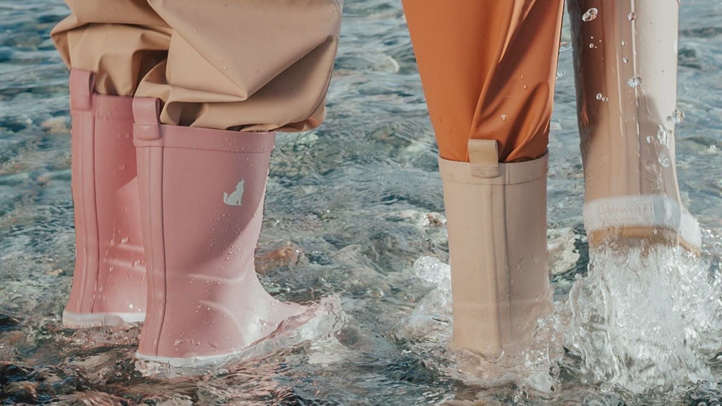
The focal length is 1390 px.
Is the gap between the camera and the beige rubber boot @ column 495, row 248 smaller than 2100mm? Yep
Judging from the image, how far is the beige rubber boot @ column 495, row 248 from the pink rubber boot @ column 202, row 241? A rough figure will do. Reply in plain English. My estimate is 268mm.
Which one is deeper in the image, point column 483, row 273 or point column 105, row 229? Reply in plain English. point column 105, row 229
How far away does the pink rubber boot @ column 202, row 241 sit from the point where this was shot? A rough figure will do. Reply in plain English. Maybe 1238mm.
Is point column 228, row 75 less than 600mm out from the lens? Nope
